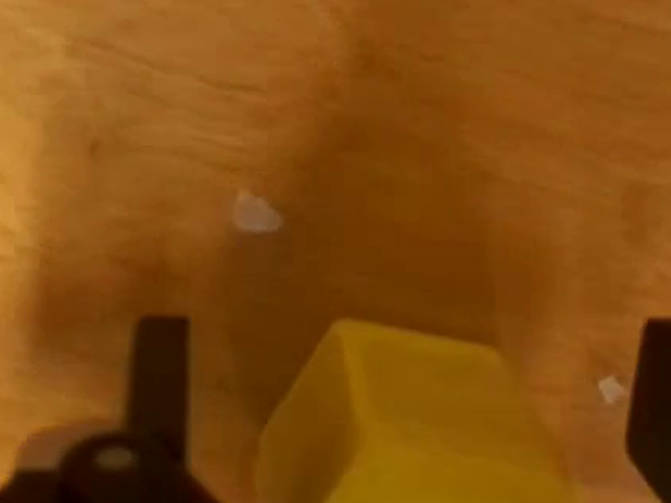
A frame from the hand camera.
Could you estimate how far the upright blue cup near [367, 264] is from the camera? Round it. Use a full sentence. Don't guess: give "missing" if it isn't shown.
missing

